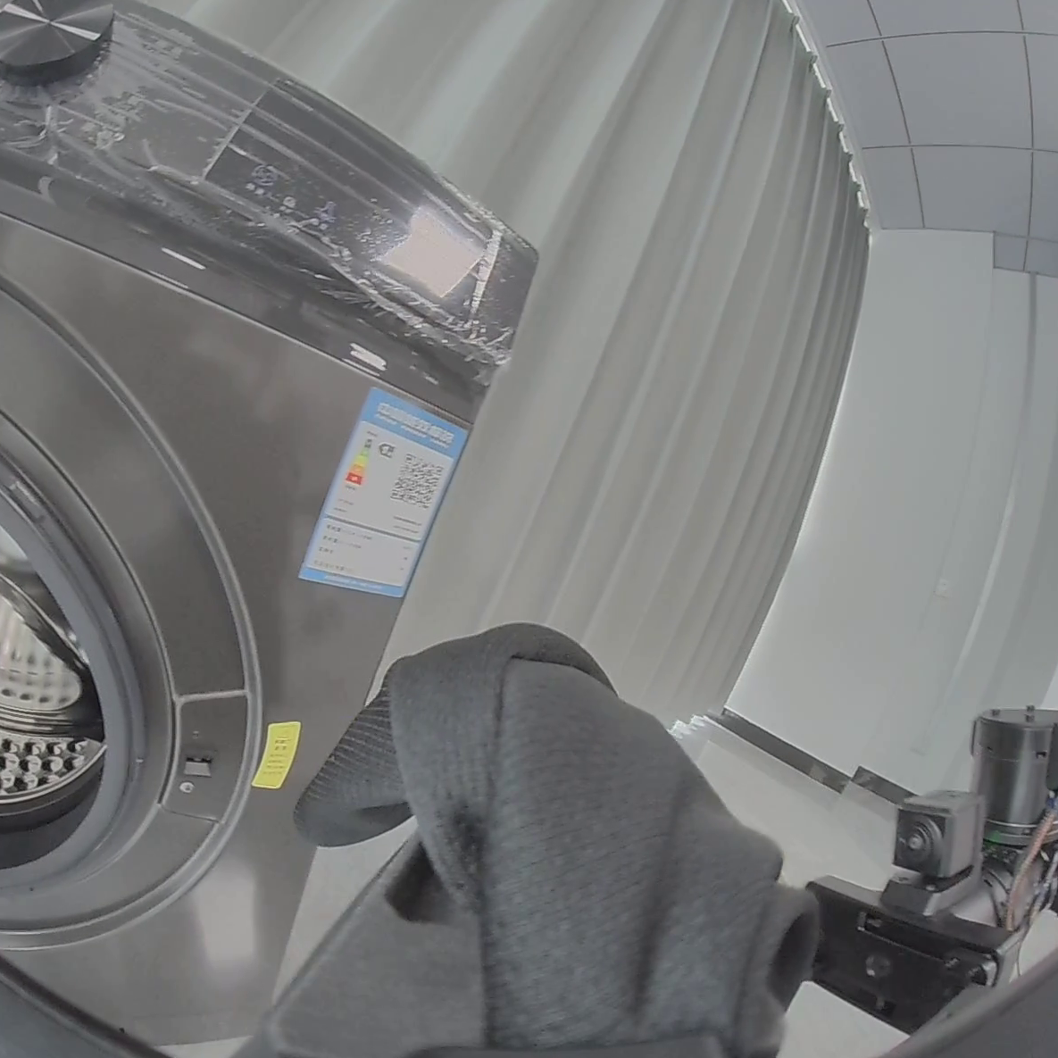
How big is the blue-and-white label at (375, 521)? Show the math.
Physical size: about 11.0 cm
Edge pixels: (349, 588), (420, 407)
Size in the image = sqrt((420 - 349)^2 + (588 - 407)^2) = 194 px
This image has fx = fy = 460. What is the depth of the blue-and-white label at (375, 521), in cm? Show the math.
Distance = focal length * physical size / size in the image = 460 * 11.0 / 194 = 26.1 cm
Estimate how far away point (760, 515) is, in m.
1.677
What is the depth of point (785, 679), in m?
1.998
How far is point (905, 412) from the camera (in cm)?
187.2
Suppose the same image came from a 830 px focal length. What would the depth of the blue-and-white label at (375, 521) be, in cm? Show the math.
Distance = focal length * physical size / size in the image = 830 * 11.0 / 194 = 47.1 cm
